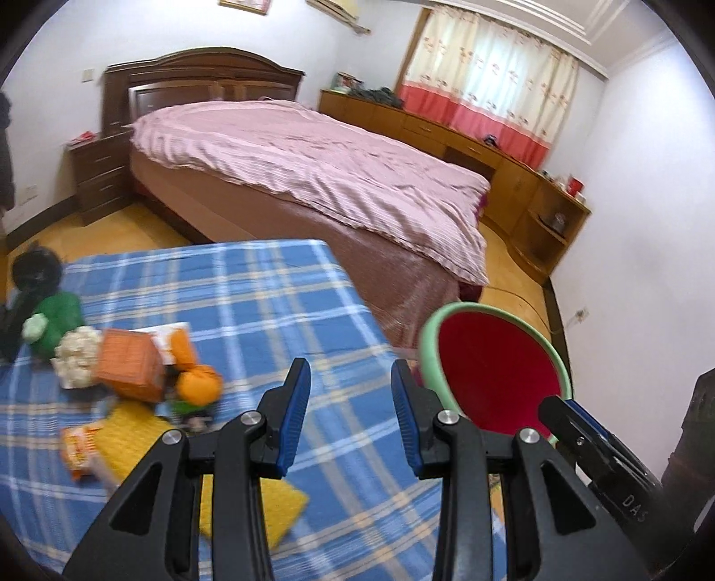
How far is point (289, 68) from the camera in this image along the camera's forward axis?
80.96 inches

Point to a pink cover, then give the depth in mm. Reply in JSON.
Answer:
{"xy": [313, 170], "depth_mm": 843}

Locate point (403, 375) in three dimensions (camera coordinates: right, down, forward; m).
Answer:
(0.019, 0.031, 0.104)

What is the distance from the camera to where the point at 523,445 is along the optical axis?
0.060 metres

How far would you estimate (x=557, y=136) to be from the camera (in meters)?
2.039

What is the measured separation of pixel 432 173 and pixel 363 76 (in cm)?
264.3

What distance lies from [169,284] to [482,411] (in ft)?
1.843

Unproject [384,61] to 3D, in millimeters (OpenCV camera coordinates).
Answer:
(382, -2973, 2525)

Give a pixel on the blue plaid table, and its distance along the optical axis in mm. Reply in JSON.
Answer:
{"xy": [268, 291], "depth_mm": 329}

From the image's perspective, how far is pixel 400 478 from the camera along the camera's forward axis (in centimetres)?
19.9

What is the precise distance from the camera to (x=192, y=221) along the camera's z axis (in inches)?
41.35

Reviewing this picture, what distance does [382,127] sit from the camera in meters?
2.684

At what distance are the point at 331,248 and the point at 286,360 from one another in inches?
21.66

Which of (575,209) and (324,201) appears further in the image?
(575,209)

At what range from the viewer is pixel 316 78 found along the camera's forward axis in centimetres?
252.3

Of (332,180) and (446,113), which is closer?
(332,180)

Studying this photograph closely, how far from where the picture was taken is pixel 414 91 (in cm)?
246.4

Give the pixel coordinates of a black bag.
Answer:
(36, 268)

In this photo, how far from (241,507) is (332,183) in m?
0.869

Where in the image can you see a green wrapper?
(56,320)

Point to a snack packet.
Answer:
(81, 452)

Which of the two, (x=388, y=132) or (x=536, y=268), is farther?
(x=388, y=132)

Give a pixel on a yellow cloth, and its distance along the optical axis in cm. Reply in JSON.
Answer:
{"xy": [268, 505], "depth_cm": 14.5}
